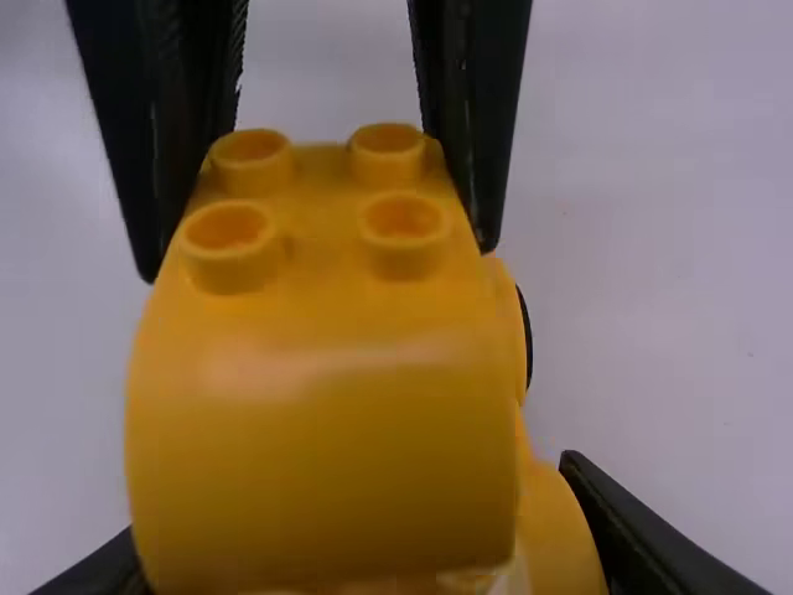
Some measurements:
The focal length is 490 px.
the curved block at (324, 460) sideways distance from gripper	left: 7 mm
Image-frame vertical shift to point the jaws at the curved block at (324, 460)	up
